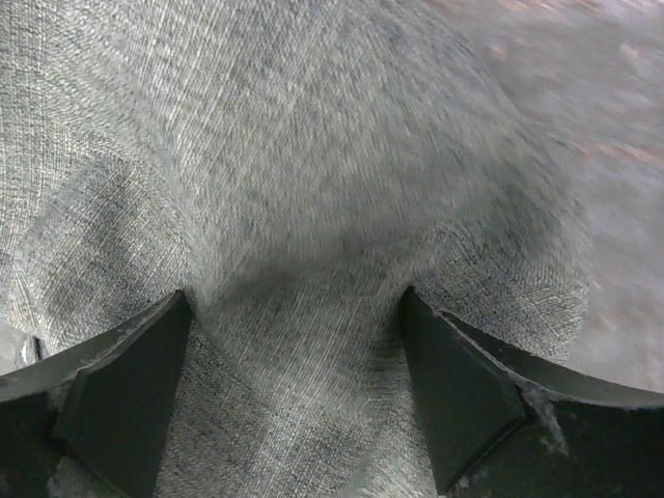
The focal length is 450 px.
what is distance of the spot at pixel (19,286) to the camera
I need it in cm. 14.3
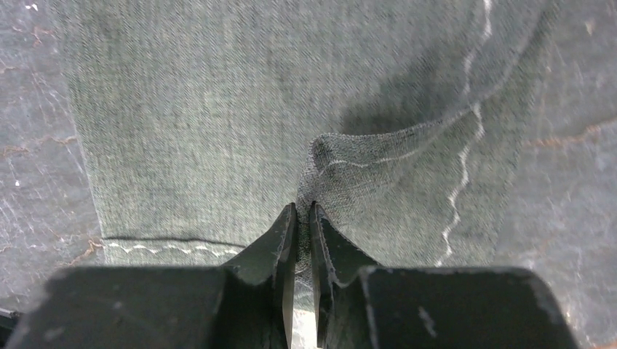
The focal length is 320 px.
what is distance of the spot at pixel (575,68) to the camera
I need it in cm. 12.7
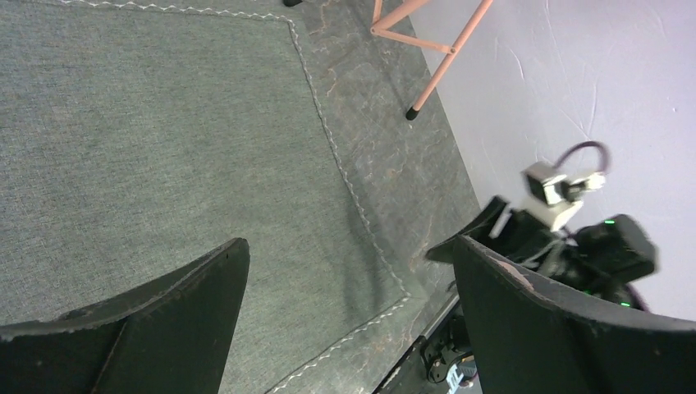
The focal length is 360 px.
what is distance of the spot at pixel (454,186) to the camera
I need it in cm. 76.5
